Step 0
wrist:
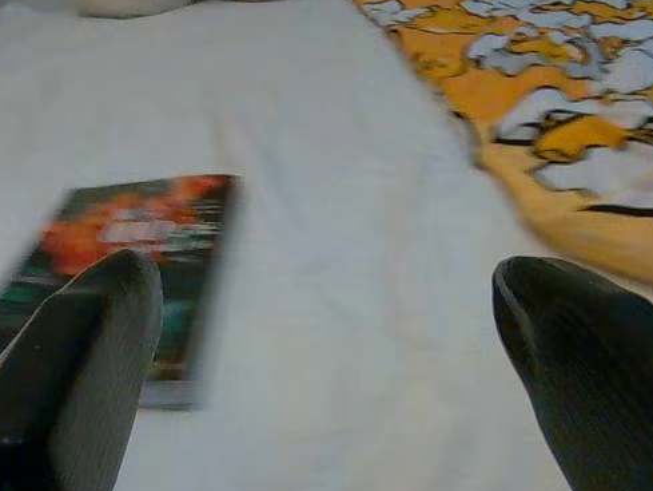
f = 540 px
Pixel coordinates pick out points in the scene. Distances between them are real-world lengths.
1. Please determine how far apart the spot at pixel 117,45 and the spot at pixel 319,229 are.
65.5cm.
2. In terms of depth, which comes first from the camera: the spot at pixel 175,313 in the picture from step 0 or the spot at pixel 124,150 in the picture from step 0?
The spot at pixel 175,313 in the picture from step 0.
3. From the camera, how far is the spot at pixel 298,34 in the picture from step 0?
85.7cm.
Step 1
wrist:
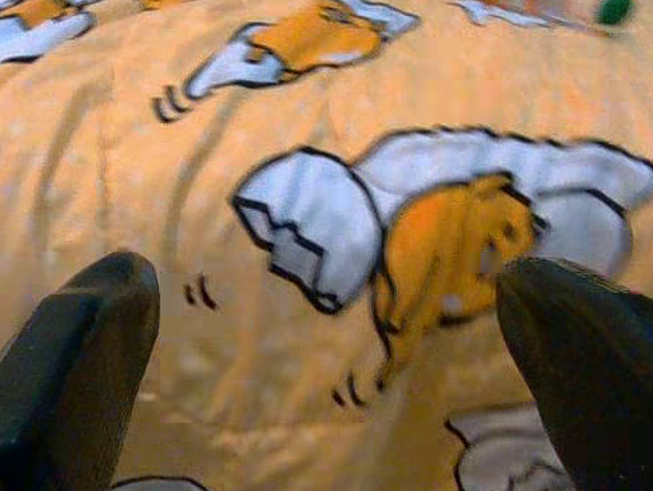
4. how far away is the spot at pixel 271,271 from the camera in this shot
35.7cm.
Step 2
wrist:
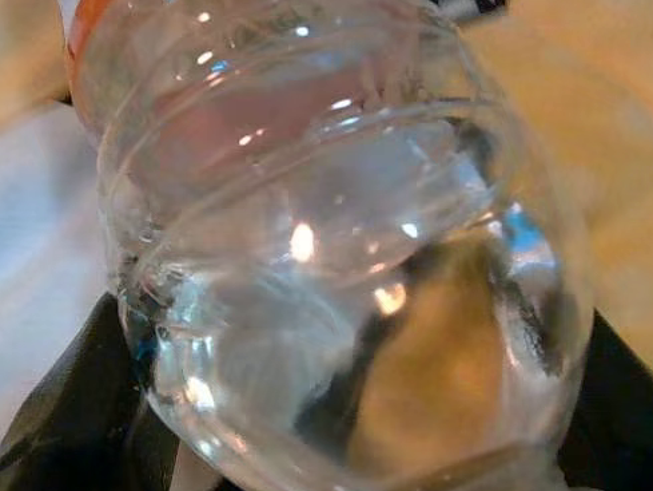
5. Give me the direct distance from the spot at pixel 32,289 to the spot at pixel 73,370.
4.2cm.
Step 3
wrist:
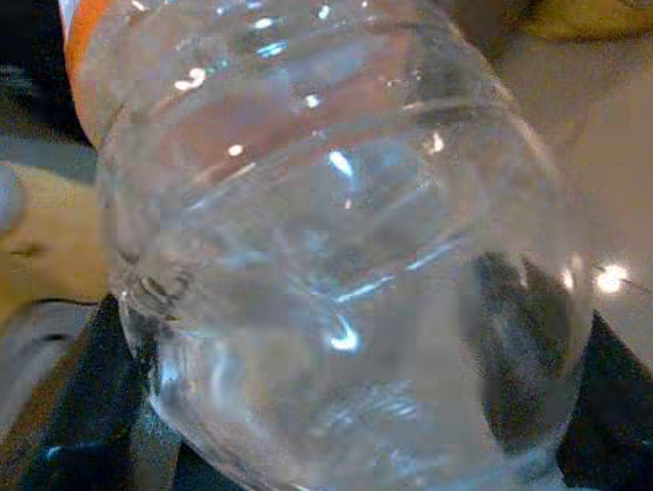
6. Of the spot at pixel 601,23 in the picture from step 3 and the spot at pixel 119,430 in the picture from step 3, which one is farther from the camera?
The spot at pixel 601,23 in the picture from step 3.
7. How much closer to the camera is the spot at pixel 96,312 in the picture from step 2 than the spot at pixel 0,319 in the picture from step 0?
24.3cm.
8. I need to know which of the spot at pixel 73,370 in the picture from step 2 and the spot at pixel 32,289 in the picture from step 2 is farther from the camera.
The spot at pixel 32,289 in the picture from step 2.
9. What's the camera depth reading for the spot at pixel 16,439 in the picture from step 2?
6.2cm.
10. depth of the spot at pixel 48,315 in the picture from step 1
7.1cm.
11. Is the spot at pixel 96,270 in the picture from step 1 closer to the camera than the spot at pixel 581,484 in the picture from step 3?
No.
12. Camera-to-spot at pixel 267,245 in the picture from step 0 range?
38.4cm.
